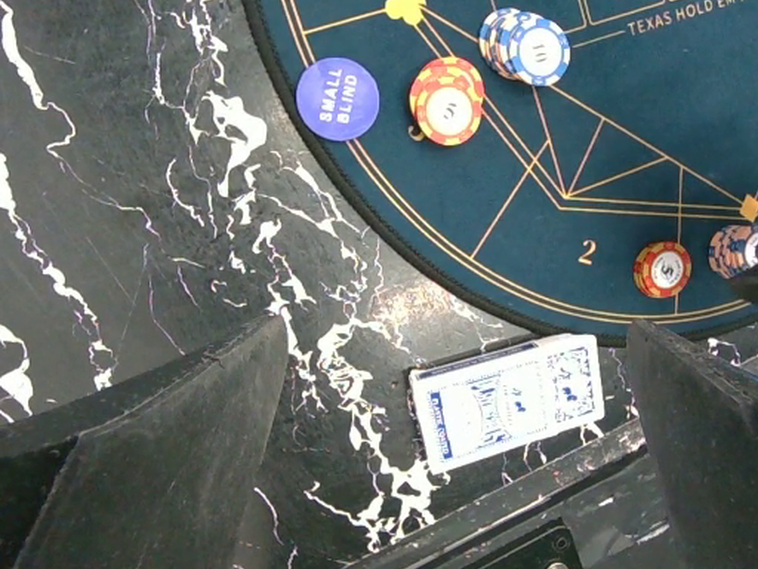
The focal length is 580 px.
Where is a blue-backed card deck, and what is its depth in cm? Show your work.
Pixel: (484, 405)
Endpoints: (417, 423), (600, 378)
Span in pixels = √((600 − 417)² + (423 − 378)²) = 188 px
Actual span ≈ 13.0 cm
Distance = focal length × actual span ÷ span in pixels = 580 × 13.0 ÷ 188 = 40.1 cm
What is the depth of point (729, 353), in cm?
45.9
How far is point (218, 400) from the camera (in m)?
0.110
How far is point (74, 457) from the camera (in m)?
0.071
